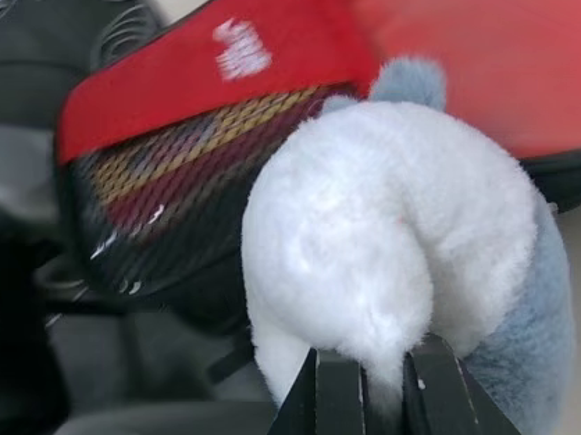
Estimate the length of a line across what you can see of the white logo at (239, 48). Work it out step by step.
Real span ~ 1.7 cm
Edges: (217, 60), (259, 38)
Span in pixels = sqrt((259 - 217)**2 + (60 - 38)**2) = 47 px
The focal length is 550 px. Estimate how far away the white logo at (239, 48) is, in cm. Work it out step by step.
Distance from the camera = focal length * real span / span in pixels = 550 * 1.7 / 47 = 19.9 cm
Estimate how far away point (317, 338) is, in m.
0.087
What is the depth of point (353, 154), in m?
0.094
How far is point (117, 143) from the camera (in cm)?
19.6
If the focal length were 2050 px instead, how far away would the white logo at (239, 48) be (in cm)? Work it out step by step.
Distance from the camera = focal length * real span / span in pixels = 2050 * 1.7 / 47 = 74.1 cm
